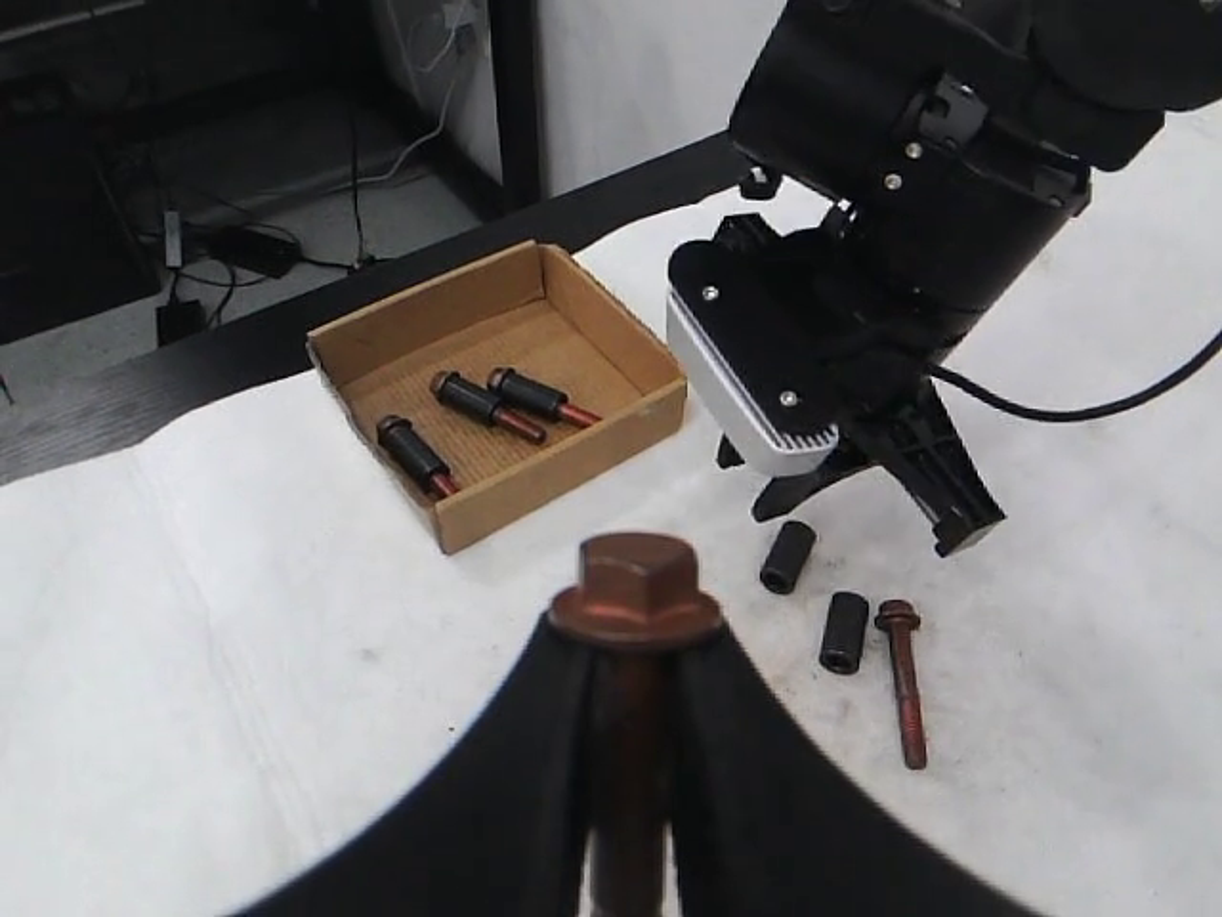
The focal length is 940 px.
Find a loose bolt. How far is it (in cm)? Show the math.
Location: (905, 679)
Endpoints: (896, 600), (905, 764)
Size in pixels = √((905 − 896)² + (764 − 600)²) = 164 px
Real size ≈ 7.1 cm
Depth = focal length × real size / size in pixels = 940 × 7.1 / 164 = 40.7 cm
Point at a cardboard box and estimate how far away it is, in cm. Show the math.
Location: (575, 469)
Endpoints: (371, 450), (627, 308)
Size in pixels = √((627 − 371)² + (450 − 308)²) = 293 px
Real size ≈ 16.3 cm
Depth = focal length × real size / size in pixels = 940 × 16.3 / 293 = 52.3 cm
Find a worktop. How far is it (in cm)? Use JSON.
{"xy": [228, 631], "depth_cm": 44.1}
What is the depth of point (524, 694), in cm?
9.3
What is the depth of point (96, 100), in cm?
187.9
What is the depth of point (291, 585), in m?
0.458
